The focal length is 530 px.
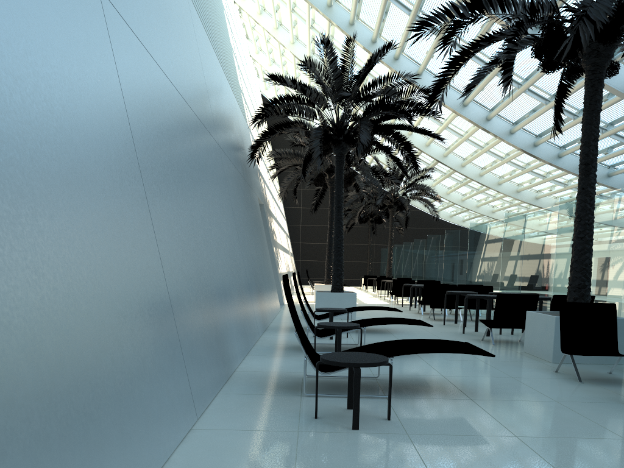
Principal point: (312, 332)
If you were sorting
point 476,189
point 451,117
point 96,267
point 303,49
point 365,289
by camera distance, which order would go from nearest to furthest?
point 96,267, point 451,117, point 303,49, point 476,189, point 365,289

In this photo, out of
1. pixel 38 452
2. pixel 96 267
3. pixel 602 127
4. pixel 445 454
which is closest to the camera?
pixel 38 452

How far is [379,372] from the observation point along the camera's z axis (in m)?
6.36

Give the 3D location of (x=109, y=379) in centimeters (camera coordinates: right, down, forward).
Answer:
(-103, 24, 270)

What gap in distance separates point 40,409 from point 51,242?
789 mm

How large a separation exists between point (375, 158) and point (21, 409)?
25964mm

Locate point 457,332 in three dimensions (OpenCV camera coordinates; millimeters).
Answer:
(2959, -9, 10773)

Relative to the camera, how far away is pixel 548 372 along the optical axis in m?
6.62

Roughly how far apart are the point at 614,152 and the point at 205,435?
17.8 meters

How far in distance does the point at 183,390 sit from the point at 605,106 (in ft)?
49.1

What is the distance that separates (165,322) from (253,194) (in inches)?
418

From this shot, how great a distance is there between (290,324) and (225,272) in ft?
15.4

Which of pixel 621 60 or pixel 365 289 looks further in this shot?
pixel 365 289

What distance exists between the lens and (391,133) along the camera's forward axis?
12715 mm

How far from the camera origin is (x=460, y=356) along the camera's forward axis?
774 centimetres

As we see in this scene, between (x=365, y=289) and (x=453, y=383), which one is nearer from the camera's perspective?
(x=453, y=383)

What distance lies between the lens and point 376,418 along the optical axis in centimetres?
440

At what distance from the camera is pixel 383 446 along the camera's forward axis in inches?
146

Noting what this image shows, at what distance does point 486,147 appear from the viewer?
2115 cm

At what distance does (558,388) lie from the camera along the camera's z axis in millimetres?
5715

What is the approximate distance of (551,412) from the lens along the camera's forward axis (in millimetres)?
4723

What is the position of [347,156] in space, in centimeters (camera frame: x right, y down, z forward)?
(99, -499, 1506)

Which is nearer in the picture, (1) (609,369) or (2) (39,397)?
(2) (39,397)
